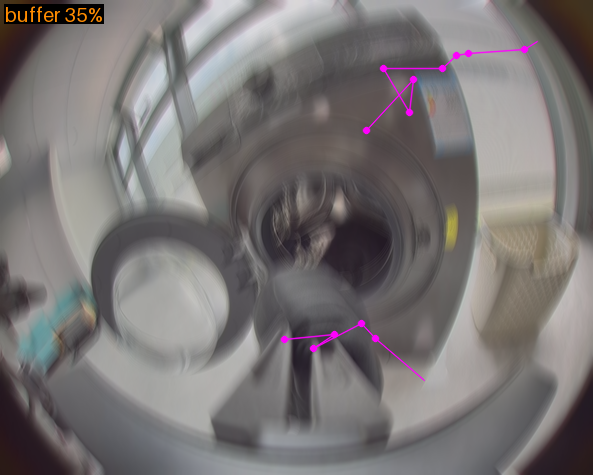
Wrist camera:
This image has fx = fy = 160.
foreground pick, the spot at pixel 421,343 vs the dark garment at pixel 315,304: dark garment at pixel 315,304
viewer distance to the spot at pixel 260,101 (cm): 21.5
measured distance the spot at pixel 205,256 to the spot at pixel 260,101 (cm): 33.1
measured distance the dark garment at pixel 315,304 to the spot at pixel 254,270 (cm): 35.3
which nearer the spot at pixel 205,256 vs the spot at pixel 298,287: spot at pixel 298,287
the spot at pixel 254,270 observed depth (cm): 40.8
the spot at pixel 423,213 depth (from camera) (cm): 21.2
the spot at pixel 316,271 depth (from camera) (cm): 12.2
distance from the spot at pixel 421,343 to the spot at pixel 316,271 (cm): 46.4
